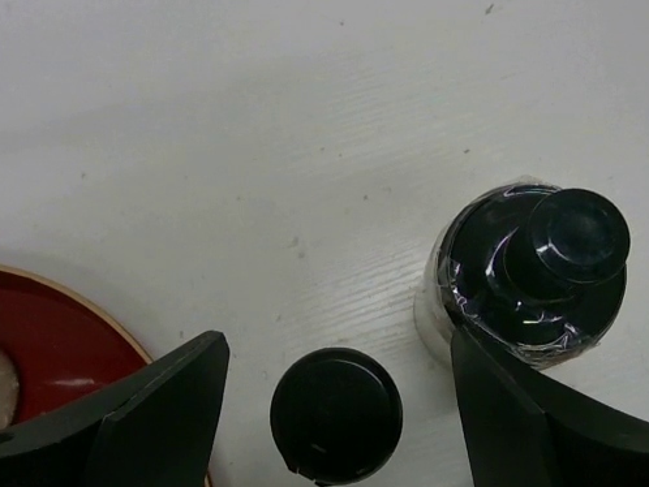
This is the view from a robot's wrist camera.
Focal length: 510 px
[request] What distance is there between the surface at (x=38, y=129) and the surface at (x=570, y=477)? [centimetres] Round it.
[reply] ~34cm
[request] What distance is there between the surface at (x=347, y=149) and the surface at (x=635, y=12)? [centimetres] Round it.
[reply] ~18cm
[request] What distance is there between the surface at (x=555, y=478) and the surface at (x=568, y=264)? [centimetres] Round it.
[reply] ~6cm
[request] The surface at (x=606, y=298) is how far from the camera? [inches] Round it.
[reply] ~6in
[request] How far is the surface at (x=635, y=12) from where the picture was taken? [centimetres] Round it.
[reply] ~29cm
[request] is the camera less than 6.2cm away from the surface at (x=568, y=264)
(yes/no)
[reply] no
